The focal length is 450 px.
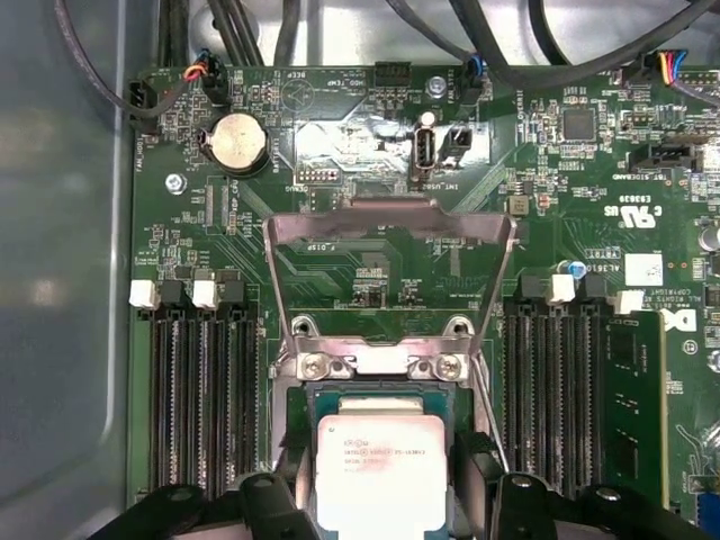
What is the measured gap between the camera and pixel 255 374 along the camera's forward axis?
0.516ft

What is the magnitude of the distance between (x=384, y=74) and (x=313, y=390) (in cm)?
11.5

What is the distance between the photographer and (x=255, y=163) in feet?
0.515

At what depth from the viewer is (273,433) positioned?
156 mm

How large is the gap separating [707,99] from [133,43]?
8.26 inches

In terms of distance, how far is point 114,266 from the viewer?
0.154m

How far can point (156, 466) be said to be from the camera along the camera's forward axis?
156 millimetres

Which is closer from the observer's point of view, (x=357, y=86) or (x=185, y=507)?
(x=185, y=507)

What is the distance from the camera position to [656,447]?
12.6 centimetres

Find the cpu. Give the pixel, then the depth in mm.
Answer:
[380,467], 148 mm

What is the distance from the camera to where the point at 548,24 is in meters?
0.176

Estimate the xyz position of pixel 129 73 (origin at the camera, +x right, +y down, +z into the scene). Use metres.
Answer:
(-0.083, -0.074, 0.161)

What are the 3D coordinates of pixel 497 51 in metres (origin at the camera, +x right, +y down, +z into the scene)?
(0.042, -0.068, 0.134)

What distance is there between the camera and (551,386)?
0.155 metres

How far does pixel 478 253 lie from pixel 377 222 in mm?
38

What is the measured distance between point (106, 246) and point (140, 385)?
0.164ft

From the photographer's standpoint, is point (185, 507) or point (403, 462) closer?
point (185, 507)

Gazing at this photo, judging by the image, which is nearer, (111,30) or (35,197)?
(35,197)
